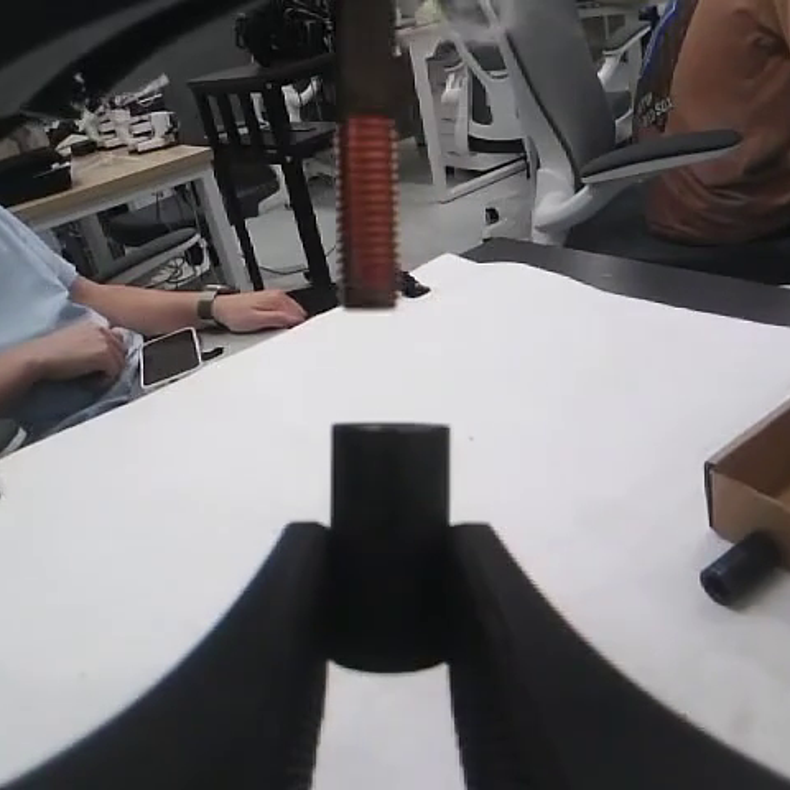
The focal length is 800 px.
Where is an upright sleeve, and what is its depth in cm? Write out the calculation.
Position in the image: (390, 529)
Endpoints: (384, 672), (393, 424)
Size in the image = sqrt((393 - 384)^2 + (672 - 424)^2) = 248 px
Actual size ≈ 3.4 cm
Depth = focal length * actual size / size in the image = 800 * 3.4 / 248 = 11.0 cm
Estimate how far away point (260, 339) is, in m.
1.103
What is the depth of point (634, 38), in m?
2.659
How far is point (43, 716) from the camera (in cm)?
38.7
